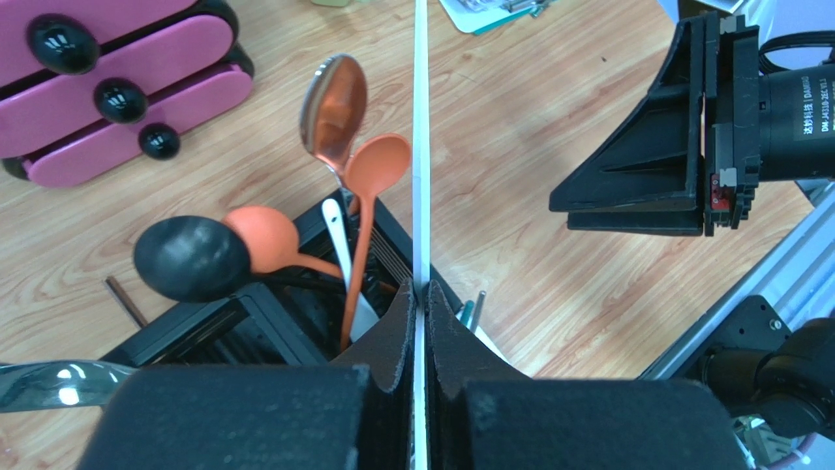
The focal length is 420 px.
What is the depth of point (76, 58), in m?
0.227
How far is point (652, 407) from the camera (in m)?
0.032
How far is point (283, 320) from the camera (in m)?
0.244
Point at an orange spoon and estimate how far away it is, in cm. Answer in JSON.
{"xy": [262, 226], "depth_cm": 22.3}
